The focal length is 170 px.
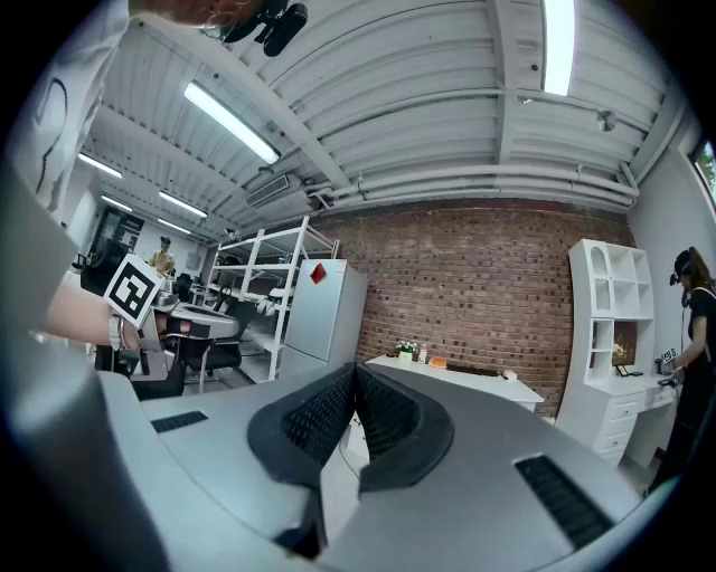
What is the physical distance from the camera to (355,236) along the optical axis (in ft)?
7.11

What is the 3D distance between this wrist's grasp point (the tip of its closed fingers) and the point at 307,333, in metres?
1.38

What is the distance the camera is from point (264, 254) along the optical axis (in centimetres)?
282.5

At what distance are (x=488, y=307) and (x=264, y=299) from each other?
2.18 m

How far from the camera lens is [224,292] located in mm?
1758

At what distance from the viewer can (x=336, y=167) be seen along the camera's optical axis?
1885 mm

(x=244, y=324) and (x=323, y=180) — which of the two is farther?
(x=323, y=180)

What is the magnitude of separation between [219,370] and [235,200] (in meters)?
3.23

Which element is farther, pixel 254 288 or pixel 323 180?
pixel 254 288

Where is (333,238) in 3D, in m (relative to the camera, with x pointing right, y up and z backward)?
(-0.343, 0.626, -2.332)

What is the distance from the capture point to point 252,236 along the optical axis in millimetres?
3909

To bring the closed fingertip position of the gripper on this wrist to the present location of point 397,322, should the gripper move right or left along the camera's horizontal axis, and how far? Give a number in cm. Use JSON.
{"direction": "right", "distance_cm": 40.5}

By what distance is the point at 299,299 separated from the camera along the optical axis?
1488mm

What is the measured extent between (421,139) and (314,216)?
75.92 inches

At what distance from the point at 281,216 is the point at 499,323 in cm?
344.2

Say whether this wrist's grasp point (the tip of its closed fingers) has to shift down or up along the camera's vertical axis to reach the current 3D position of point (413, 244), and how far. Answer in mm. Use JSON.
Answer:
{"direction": "up", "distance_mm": 474}

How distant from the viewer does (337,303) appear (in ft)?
4.29

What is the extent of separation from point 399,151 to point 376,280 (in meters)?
1.51

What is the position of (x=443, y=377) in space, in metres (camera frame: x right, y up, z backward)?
(0.614, -0.681, -1.047)

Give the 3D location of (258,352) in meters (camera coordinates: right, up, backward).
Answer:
(-1.496, -1.057, -2.230)

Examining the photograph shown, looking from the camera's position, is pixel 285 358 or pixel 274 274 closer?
pixel 285 358

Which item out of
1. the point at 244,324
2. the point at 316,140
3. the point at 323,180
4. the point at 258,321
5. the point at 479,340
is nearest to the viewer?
the point at 479,340

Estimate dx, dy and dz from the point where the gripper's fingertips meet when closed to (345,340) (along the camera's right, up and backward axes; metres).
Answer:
(-0.111, -0.471, -1.376)

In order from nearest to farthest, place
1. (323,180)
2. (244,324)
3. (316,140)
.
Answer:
(244,324) → (316,140) → (323,180)

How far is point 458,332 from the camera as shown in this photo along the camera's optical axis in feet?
4.48

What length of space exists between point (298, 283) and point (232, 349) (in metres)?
0.88

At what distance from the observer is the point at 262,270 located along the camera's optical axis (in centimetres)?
204.5
